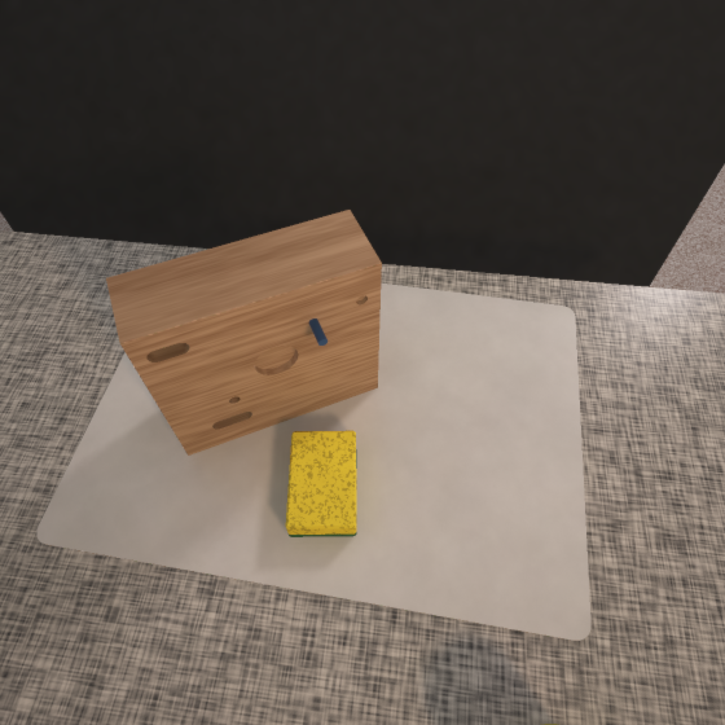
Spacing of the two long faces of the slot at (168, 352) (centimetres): 1.5
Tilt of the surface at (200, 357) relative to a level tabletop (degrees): 90
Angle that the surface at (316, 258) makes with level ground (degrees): 0
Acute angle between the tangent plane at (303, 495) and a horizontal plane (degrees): 0
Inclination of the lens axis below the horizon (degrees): 56
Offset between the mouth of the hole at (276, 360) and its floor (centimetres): 0.8
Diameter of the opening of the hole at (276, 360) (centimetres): 4.1
